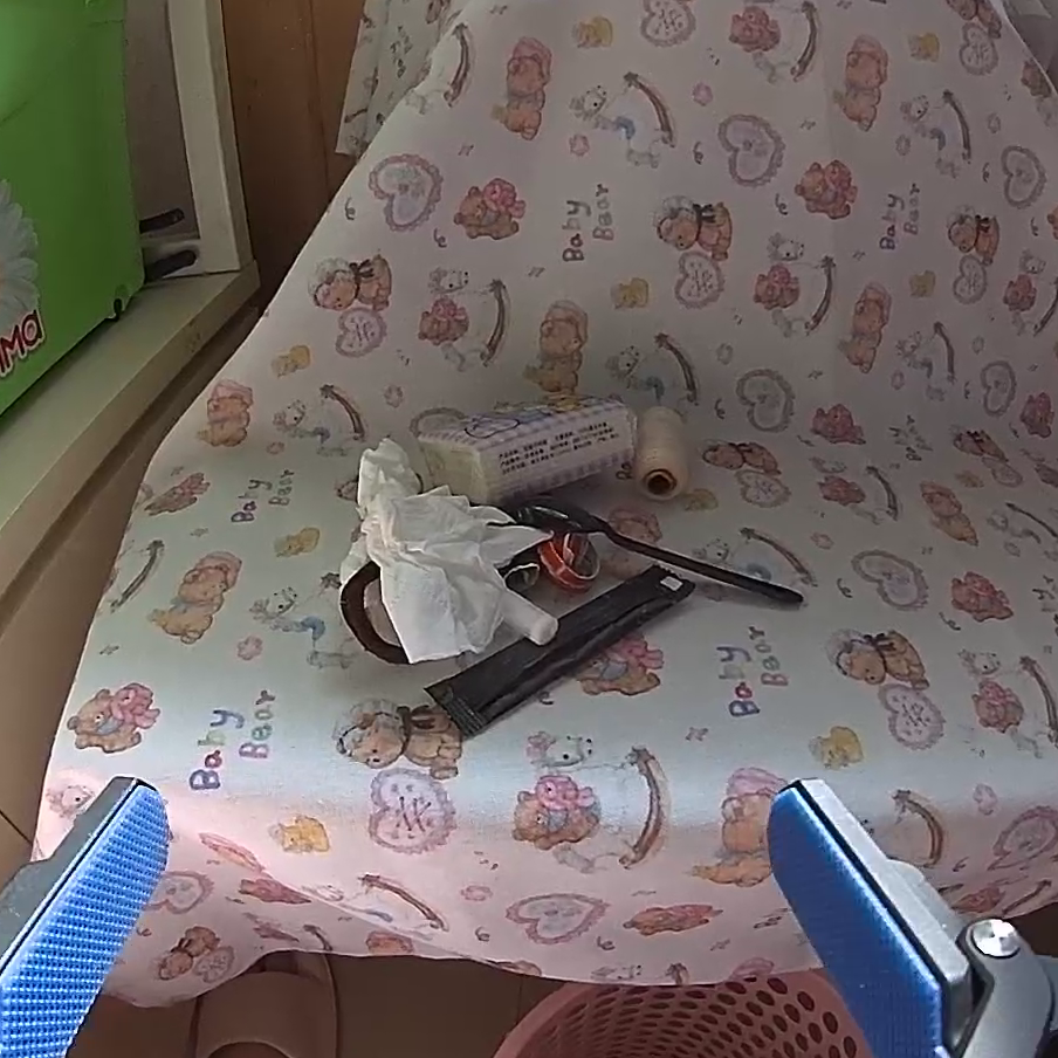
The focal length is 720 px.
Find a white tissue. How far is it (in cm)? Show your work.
Pixel: (440, 551)
Opposite edges: (362, 527), (549, 638)
Size in pixels = √((549 − 362)² + (638 − 527)²) = 217 px
Actual size ≈ 7.1 cm
Distance = focal length × actual size / size in pixels = 720 × 7.1 / 217 = 23.6 cm
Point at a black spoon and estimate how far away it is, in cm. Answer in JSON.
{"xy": [543, 515], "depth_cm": 26.6}
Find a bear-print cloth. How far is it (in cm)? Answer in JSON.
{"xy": [706, 114], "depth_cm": 27.0}
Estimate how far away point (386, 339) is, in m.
0.338
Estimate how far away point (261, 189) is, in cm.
60.7
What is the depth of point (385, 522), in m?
0.229
